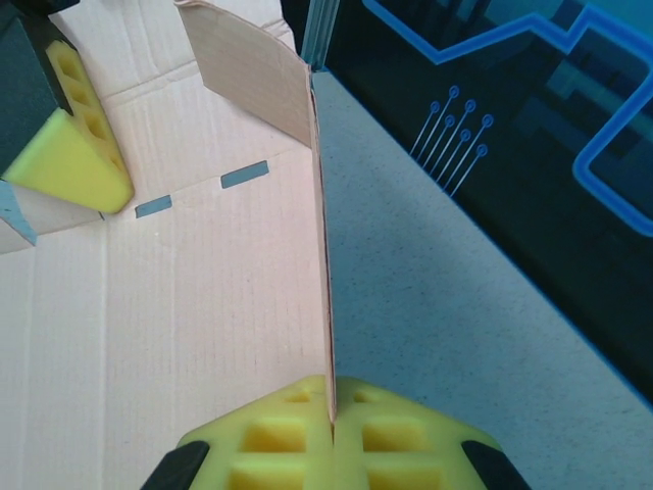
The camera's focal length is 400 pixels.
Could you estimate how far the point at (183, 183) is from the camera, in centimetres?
About 15.5 centimetres.
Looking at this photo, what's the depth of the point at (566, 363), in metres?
About 0.494 metres.
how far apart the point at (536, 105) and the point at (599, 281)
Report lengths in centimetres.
About 24.1 centimetres.
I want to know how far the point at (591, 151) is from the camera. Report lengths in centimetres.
About 47.5 centimetres.
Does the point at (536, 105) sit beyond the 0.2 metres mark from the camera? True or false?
True.
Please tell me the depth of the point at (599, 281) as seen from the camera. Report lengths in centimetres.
About 51.0 centimetres.
